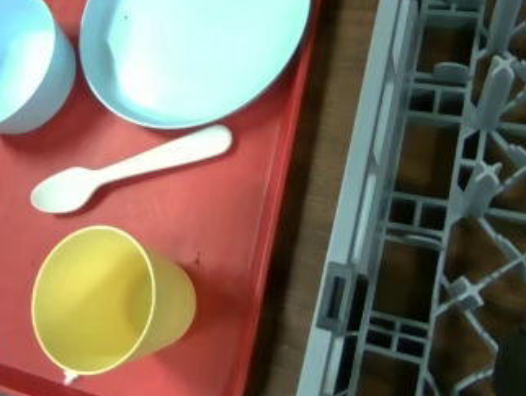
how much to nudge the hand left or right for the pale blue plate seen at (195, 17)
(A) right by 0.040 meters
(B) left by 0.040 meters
(B)
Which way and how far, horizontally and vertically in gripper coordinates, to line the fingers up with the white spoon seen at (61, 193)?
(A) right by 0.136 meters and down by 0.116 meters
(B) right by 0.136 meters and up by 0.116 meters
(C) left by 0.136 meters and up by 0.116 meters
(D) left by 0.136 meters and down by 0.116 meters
(D)
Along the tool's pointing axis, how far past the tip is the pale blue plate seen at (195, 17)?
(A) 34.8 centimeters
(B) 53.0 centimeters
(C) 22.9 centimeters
(A)
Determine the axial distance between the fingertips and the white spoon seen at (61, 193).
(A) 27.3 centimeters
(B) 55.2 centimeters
(A)
